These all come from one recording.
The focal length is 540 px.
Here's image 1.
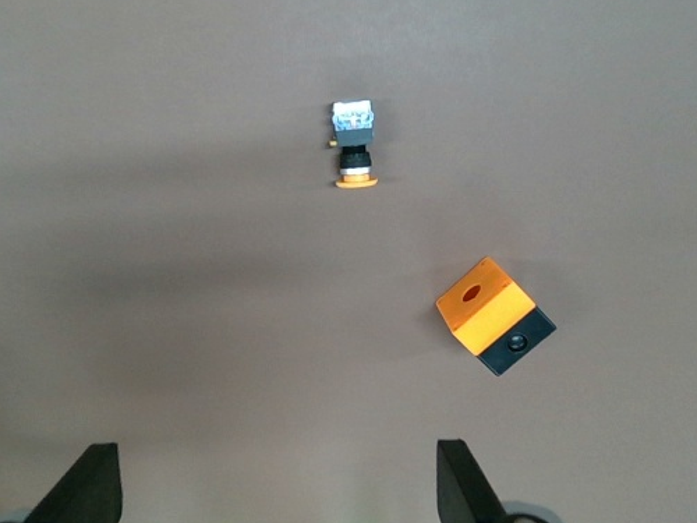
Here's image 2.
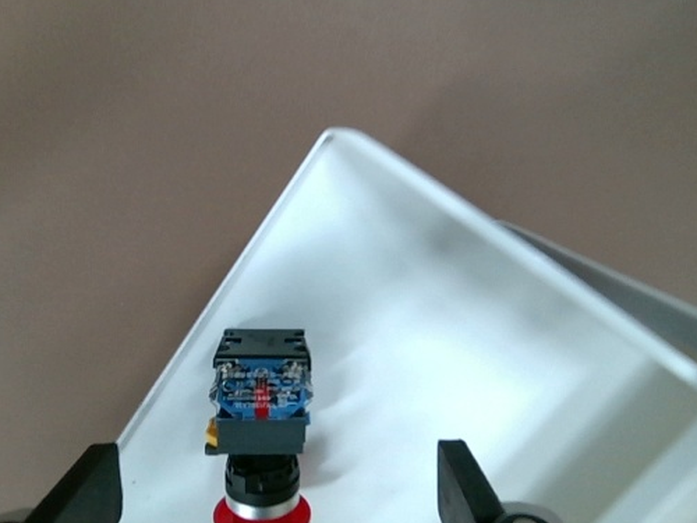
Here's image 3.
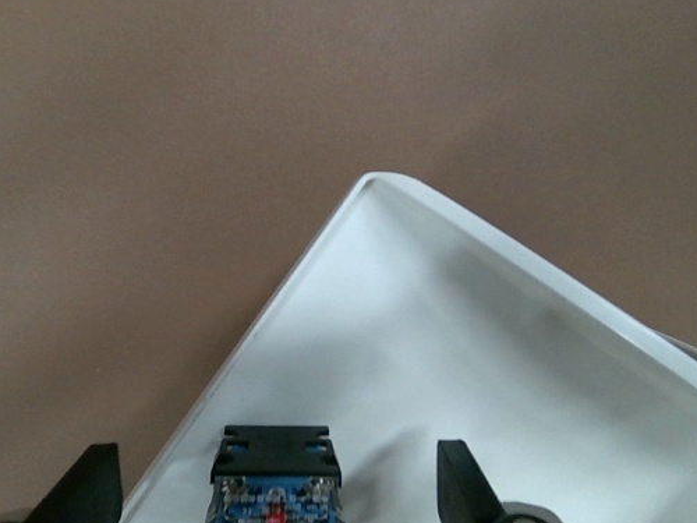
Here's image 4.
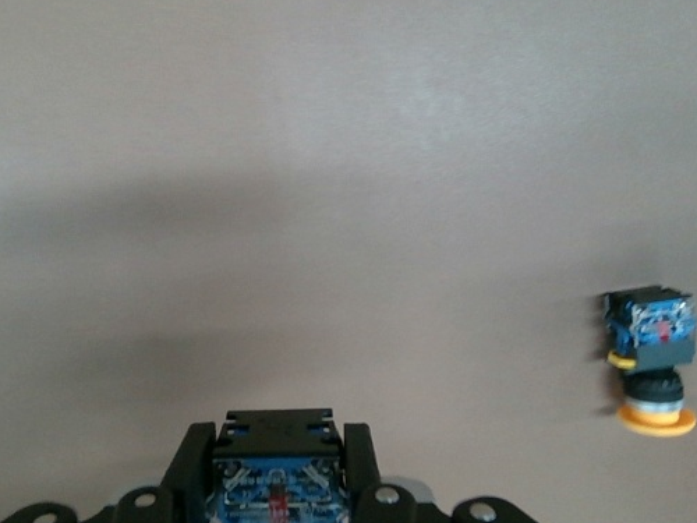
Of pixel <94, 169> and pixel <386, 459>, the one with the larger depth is pixel <386, 459>.
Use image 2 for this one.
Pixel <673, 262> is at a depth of 386 millimetres.
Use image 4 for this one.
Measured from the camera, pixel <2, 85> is 266 millimetres away.
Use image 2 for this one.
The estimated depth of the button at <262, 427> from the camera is 193 millimetres.
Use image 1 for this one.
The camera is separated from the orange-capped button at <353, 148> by 484 millimetres.
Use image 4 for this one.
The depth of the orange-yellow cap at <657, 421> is 305 millimetres.
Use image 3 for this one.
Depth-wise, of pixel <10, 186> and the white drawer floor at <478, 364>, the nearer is the white drawer floor at <478, 364>.
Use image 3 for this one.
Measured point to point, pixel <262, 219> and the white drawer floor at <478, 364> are 157 millimetres apart.
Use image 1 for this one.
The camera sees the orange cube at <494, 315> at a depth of 490 millimetres.
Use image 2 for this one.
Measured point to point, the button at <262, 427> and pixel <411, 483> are 89 millimetres apart.
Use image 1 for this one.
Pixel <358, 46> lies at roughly 478 millimetres from the camera.
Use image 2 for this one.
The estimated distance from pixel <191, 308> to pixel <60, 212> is 104 millimetres.
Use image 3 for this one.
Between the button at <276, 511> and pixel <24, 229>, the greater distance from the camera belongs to pixel <24, 229>.
